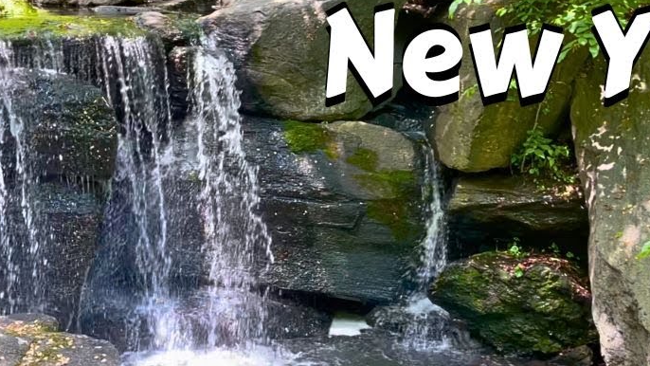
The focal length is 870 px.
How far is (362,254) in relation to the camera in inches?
280

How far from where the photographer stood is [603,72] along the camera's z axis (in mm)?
6417

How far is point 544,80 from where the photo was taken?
647 cm

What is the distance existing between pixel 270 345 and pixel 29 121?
8.33ft

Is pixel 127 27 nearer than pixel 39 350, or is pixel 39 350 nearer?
pixel 39 350

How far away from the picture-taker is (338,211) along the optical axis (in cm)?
700

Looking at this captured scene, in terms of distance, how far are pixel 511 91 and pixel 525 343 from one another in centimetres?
192

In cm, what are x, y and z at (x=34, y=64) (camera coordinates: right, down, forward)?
(-224, -91, 667)

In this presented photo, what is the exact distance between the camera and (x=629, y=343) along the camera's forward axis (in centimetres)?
557

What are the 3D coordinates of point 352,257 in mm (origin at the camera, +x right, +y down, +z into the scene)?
(221, 612, 7105)

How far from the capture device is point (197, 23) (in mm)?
7317

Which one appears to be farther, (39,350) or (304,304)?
(304,304)

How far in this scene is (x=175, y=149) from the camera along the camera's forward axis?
23.5ft

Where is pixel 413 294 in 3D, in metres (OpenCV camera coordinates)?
(0.74, 0.93, 7.22)

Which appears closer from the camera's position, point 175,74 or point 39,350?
point 39,350

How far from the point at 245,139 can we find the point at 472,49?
1961mm

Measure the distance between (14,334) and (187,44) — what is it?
11.6 ft

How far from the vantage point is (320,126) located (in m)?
7.08

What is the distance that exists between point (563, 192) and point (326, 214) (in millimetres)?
1850

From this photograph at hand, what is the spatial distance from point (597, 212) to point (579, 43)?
3.84 ft

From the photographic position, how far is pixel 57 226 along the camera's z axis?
6.40 m
